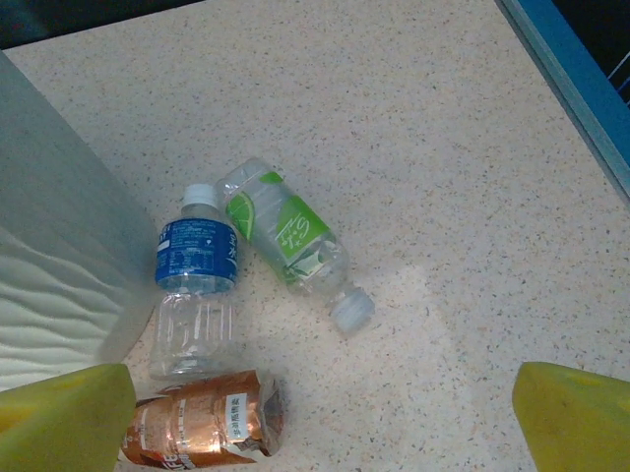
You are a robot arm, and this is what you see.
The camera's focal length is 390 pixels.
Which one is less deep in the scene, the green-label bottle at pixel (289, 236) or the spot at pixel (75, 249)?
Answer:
The spot at pixel (75, 249).
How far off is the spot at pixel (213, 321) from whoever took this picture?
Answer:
About 28.2 cm.
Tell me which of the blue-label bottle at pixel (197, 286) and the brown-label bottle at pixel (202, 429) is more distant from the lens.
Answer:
The blue-label bottle.
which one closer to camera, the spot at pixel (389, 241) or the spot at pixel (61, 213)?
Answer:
The spot at pixel (61, 213).
